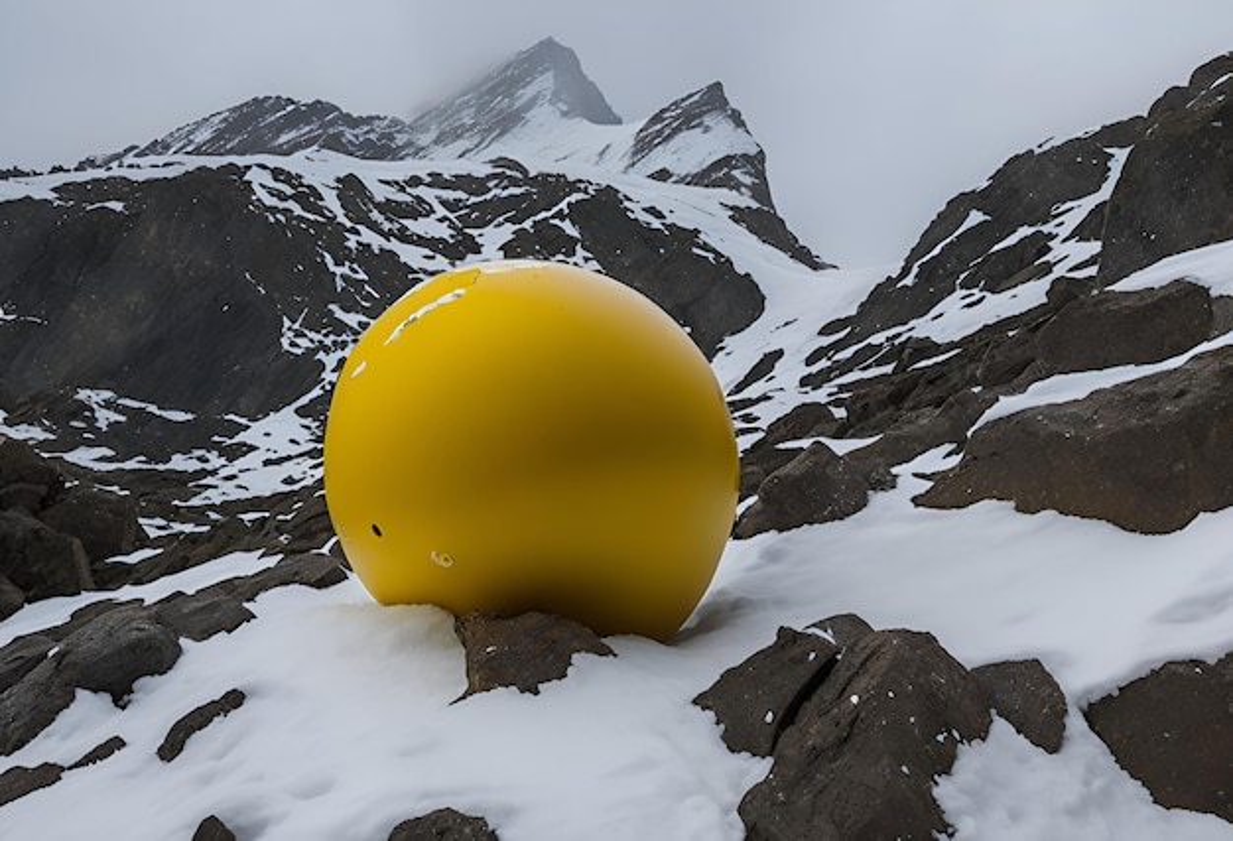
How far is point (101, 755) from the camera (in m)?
5.664
